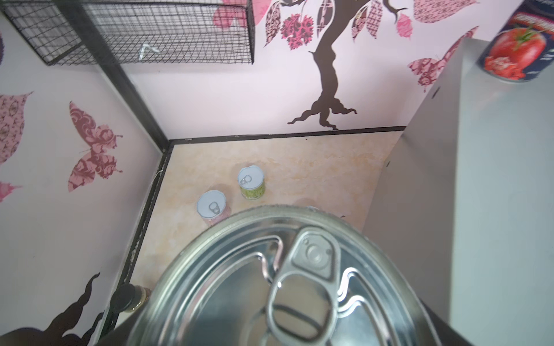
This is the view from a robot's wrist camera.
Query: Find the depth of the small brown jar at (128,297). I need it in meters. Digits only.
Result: 0.34
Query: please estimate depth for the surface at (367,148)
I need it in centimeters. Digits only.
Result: 67
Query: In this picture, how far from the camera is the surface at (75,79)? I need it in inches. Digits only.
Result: 16
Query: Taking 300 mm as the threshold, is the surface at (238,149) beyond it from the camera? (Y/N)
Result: Y
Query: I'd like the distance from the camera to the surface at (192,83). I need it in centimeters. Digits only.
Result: 57
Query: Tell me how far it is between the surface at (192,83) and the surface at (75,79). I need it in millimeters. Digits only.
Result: 248
